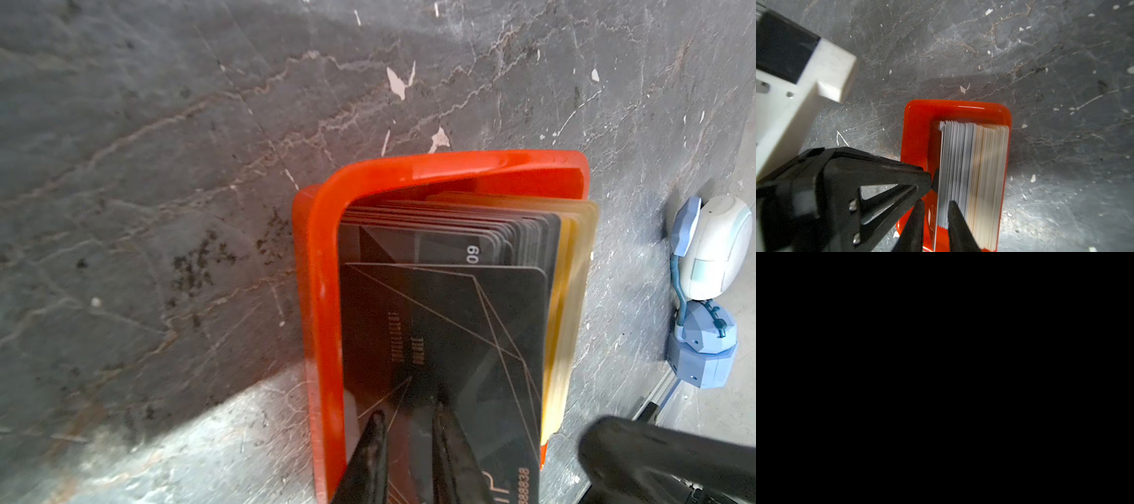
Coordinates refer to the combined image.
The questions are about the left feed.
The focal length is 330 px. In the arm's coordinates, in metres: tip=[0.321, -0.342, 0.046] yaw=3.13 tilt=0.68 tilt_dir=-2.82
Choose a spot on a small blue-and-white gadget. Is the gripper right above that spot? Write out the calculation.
Small blue-and-white gadget: pixel (711, 246)
Where the gripper would land: (408, 434)
Gap right in the image ≈ 0.376 m
Gap up in the image ≈ -0.014 m, ignoring height (the point only appears above the landing spot because of the viewpoint)
Image right, in the arm's axes = (cos(yaw), sin(yaw)) = (cos(3.13), sin(3.13)) = (-1.000, 0.012)
Image up, in the arm's axes = (-sin(yaw), cos(yaw)) = (-0.012, -1.000)
Move = gap right × image right + gap up × image up = 0.376 × (-1.000, 0.012) + (-0.014) × (-0.012, -1.000) = (-0.376, 0.019) m
New position = tip + move = (0.321, -0.342) + (-0.376, 0.019) = (-0.055, -0.323) m
Length of the move = √((-0.376)² + 0.019²) = 0.376 m
Lined up (within 0.02 m)? 0.376 ≥ 0.02, so no
